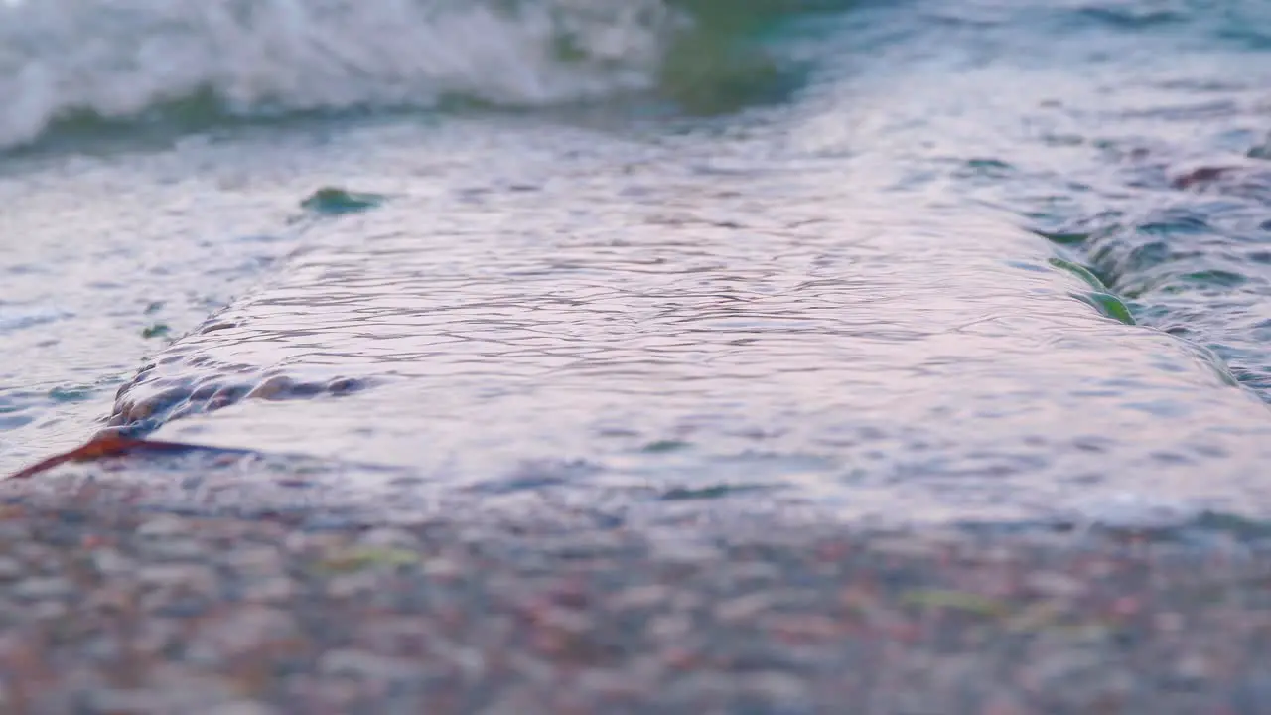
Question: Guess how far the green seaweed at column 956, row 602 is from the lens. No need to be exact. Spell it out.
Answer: eighty-seven centimetres

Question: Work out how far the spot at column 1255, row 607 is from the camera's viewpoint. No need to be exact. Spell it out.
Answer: eighty-six centimetres

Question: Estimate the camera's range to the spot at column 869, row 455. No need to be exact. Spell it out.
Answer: one hundred four centimetres

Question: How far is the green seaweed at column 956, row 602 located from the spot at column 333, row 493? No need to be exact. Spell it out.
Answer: thirty-one centimetres

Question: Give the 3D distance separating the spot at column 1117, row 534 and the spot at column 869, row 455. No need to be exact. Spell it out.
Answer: fifteen centimetres

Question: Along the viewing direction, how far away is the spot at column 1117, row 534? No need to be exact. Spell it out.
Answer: ninety-three centimetres

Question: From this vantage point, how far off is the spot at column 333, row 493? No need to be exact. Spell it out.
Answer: one hundred one centimetres

